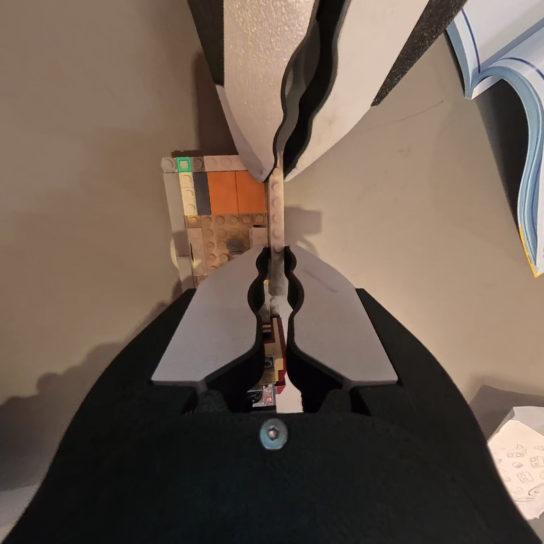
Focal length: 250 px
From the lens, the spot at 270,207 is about 5 inches away.
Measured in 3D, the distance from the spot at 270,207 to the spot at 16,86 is 6 inches.
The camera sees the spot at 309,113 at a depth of 4 inches.
